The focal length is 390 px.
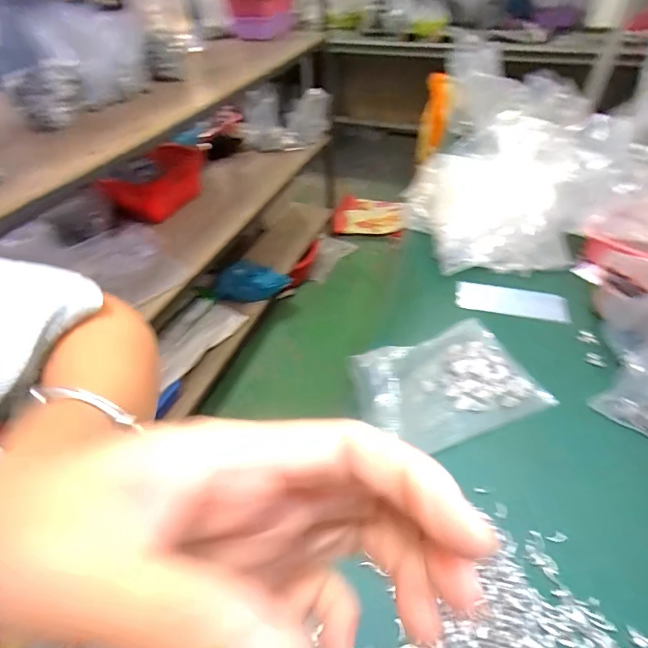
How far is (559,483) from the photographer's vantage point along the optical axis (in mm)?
561

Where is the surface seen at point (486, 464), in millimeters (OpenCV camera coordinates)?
(235, 202, 561)

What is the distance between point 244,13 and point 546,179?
1.126m

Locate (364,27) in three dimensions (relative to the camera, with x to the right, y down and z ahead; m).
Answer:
(0.222, -1.602, 2.107)

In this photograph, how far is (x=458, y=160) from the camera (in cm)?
93.4

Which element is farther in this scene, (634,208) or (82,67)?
(82,67)

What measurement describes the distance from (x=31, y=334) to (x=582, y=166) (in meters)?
0.904

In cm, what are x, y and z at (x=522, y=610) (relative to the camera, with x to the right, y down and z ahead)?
(21.9, 31.6, 43.0)

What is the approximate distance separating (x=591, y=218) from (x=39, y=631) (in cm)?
96.0

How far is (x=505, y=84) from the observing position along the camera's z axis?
3.943 ft

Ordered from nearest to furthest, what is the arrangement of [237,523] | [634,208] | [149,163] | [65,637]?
[65,637]
[237,523]
[634,208]
[149,163]

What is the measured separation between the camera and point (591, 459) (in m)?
0.574

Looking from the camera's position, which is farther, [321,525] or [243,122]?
[243,122]

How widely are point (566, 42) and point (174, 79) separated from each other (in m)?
1.876

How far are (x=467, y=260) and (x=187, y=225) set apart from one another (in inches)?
35.96

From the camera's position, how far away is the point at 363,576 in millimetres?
455

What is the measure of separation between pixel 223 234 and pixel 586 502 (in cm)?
119.0

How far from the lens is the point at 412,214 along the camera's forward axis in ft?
3.106

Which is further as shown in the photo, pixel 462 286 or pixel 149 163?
pixel 149 163

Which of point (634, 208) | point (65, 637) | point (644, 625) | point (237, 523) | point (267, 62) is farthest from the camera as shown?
point (267, 62)

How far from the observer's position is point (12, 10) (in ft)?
2.891

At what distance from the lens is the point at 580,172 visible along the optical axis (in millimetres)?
756

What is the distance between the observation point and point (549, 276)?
2.662 feet
